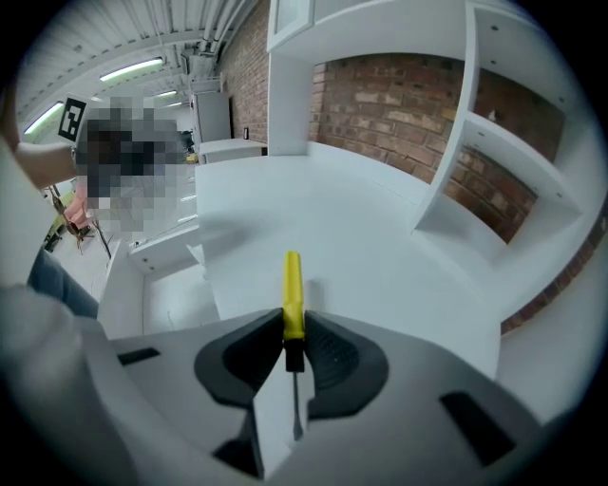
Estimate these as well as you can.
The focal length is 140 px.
Query: Verify: point 294,174 has smaller depth from the camera than point 389,309.
Result: no
Query: How far off is point 221,178 from whoever took this picture? Spell it out.
Result: forty-one centimetres
Query: how far away is the screwdriver from the camera in this shot
Spell it out.
Result: twelve centimetres
